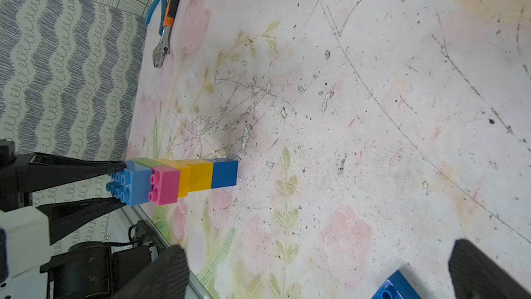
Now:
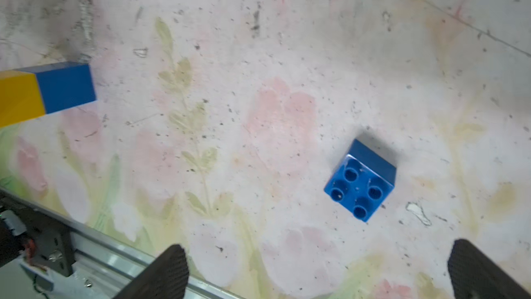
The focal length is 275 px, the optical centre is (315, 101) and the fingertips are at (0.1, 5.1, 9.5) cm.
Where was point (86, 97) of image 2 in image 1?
[230, 183]
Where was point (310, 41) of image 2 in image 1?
[374, 187]
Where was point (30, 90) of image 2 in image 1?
[208, 172]
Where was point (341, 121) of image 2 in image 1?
[389, 252]
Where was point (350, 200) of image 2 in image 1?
out of view
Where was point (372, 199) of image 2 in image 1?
out of view
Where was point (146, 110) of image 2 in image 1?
[262, 203]
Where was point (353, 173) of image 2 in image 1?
[388, 296]
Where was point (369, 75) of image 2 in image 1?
[411, 223]
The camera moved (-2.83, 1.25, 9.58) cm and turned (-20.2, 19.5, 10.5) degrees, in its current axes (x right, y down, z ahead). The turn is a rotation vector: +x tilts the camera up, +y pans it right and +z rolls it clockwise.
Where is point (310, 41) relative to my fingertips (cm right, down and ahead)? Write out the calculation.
Match in image 1: (374, 187)
Lens distortion: small, but non-square pixels can throw off triangulation
Estimated depth ~ 16.9 cm
Right of the camera ~ -0.3 cm
Down from the camera ~ -3.4 cm
Offset = (right, down, depth) - fingertips = (-0.3, -3.4, 16.9) - (0.1, 5.1, 9.5) = (-0.4, -8.5, 7.4) cm
Would closing now pinch that exact spot? no
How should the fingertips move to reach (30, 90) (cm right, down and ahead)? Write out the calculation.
Match in image 1: (208, 172)
Lens distortion: small
Corrected for the turn = (208, 172) rotated by (20.2, -19.5, -10.5) degrees = (96, 108)
Disparity in x = 96 - 30 = 66 px
Pixels from centre = 96 - 315 = -219 px
Depth = (focal length * move right - pixels from centre * move ahead) / disparity = (275 * (-2.83) - (-219) * 9.58) / 66 = (-778.25 - (-2098.02)) / 66 = 1319.77 / 66 = 20.0 cm
Right of the camera = (x - centre x) * depth / focal length = (30 - 315) * 20.0 / 275 = -20.7 cm
Down from the camera = (y - centre y) * depth / focal length = (90 - 101) * 20.0 / 275 = -0.8 cm
Offset = (right, down, depth) - fingertips = (-20.7, -0.8, 20.0) - (0.1, 5.1, 9.5) = (-20.8, -5.9, 10.5) cm
Would closing now pinch that exact spot? no
